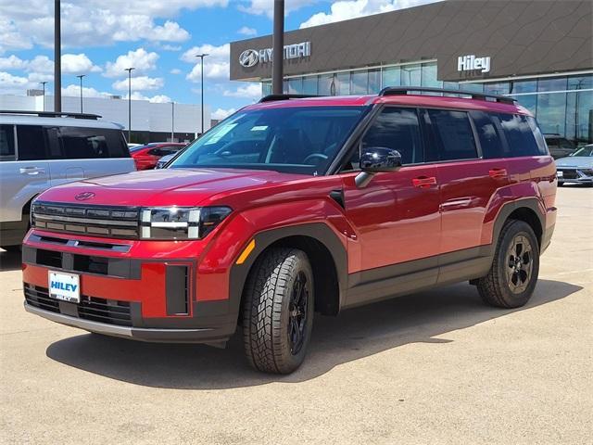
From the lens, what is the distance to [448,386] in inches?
170

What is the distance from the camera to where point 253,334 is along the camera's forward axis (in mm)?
4273

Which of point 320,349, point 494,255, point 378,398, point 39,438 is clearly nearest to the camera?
point 39,438

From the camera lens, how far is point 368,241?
493cm

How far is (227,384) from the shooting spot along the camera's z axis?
4.32 meters

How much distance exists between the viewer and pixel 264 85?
46594mm

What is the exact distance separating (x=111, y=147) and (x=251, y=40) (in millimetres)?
37871

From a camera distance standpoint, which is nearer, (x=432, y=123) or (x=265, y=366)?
(x=265, y=366)

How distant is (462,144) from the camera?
603cm

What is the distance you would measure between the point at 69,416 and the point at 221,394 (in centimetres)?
85

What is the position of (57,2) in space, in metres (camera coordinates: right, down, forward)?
(-6.32, -5.83, 18.83)

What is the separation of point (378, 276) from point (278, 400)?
55.6 inches

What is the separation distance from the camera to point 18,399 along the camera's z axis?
402 cm

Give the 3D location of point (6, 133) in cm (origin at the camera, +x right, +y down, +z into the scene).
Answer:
(-352, -108, 866)

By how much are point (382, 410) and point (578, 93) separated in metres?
29.6

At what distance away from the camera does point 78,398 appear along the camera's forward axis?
13.3 feet

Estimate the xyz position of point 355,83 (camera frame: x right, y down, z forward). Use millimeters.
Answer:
(3299, -7767, 39875)

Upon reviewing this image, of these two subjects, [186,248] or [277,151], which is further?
[277,151]

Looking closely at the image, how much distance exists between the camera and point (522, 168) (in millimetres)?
6555

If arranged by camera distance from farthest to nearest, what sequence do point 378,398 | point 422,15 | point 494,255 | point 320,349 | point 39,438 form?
point 422,15 → point 494,255 → point 320,349 → point 378,398 → point 39,438

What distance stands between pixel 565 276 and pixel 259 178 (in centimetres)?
511

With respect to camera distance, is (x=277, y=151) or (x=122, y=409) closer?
(x=122, y=409)

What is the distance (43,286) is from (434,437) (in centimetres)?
256
